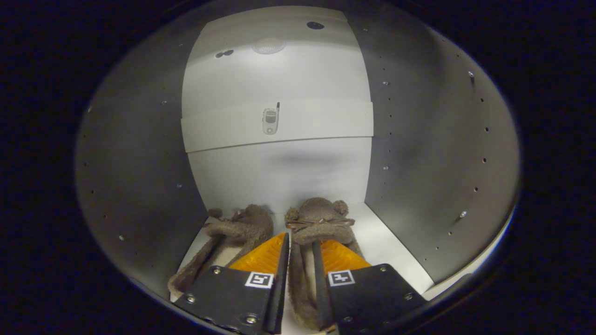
Question: I want to know how far the flip phone near (270, 121) is from the camera. Answer in a sentence.
Answer: From where the picture was taken, the flip phone near (270, 121) is about 22.3 centimetres away.

Question: For this image, determine the depth of the white floor near (391, 253). Answer in a sentence.
Answer: The white floor near (391, 253) appears at a camera distance of 17.0 centimetres.

Question: How far from the camera would you say the spot at pixel (371, 67) is? Answer in a sentence.
Answer: Along the camera's viewing axis, the spot at pixel (371, 67) is 18.2 centimetres out.

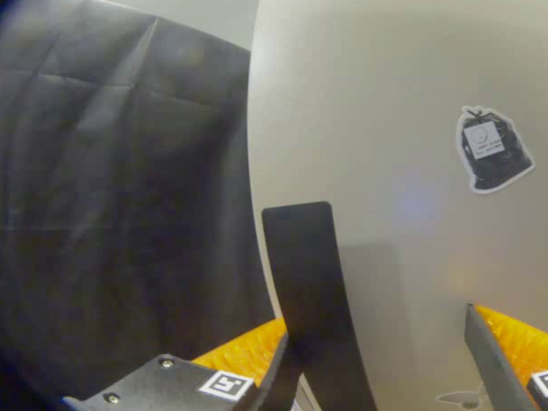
Question: I want to know how far the spot at pixel (234, 4) is from the camera. Answer in a sentence.
Answer: From where the picture was taken, the spot at pixel (234, 4) is about 95.5 centimetres away.

Question: For this image, determine the depth of the spot at pixel (252, 240). Answer in a sentence.
Answer: The spot at pixel (252, 240) appears at a camera distance of 97.8 centimetres.

Question: How far from the camera would you say the spot at pixel (185, 299) is? Answer in a sentence.
Answer: Along the camera's viewing axis, the spot at pixel (185, 299) is 74.3 centimetres out.

